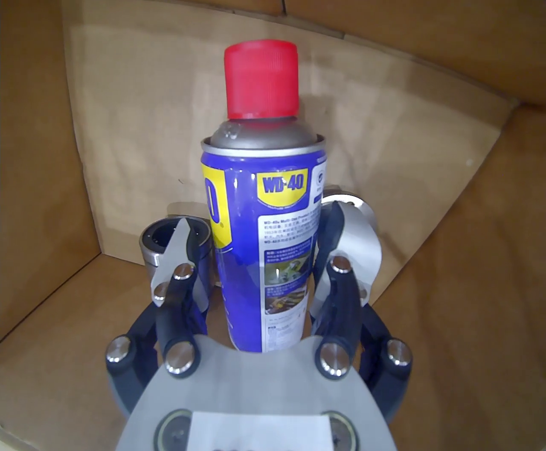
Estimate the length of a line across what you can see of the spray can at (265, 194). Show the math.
Actual size ≈ 5.1 cm
Endpoints: (208, 204), (323, 186)
Size in the image = √((323 − 208)² + (204 − 186)²) = 116 px
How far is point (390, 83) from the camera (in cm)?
10.6
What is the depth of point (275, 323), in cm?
10.9
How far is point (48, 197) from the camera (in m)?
0.148
